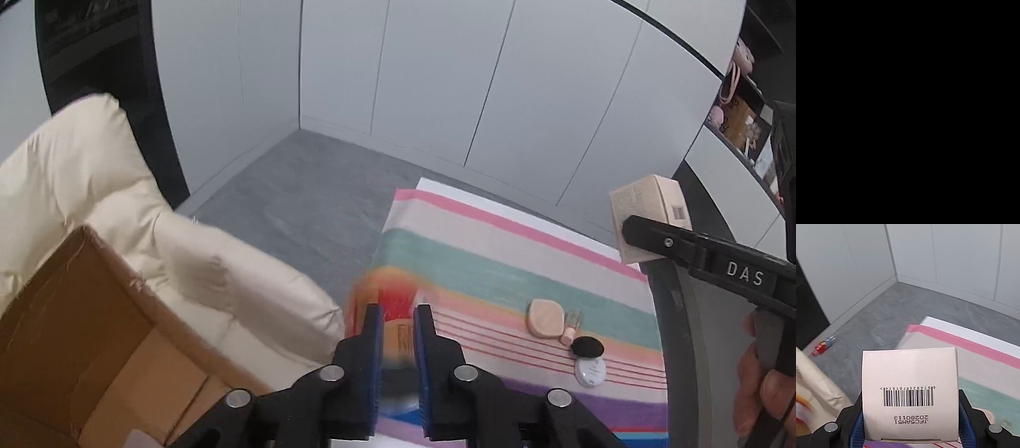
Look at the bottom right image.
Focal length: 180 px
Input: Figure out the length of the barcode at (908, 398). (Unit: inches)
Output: Taking its longest dimension, the barcode at (908, 398) measures about 1.0 inches.
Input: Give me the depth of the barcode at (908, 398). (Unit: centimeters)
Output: The estimated depth of the barcode at (908, 398) from the camera is 8.8 centimeters.
